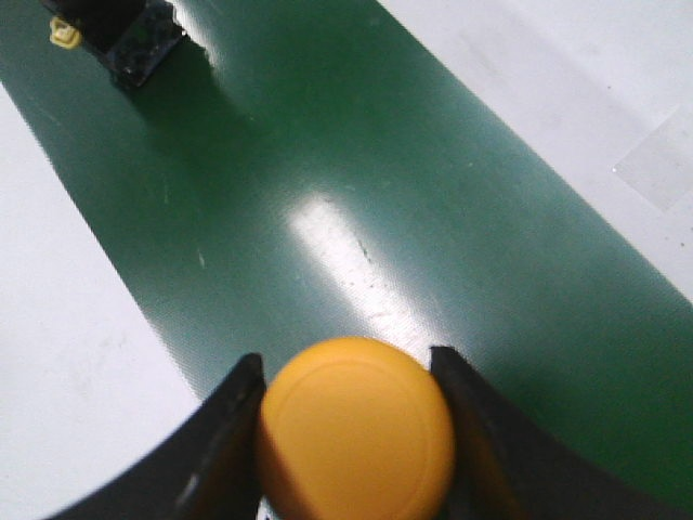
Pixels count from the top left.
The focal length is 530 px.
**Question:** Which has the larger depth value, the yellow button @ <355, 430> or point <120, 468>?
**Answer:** Point <120, 468>.

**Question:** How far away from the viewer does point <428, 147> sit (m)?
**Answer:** Approximately 0.198 m.

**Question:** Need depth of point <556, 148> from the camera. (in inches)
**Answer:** Approximately 10.3 in.

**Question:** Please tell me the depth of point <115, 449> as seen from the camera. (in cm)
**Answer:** Approximately 26.4 cm.

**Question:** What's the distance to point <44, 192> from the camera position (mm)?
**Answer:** Approximately 313 mm.

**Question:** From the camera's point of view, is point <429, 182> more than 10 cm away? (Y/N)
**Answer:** Y.

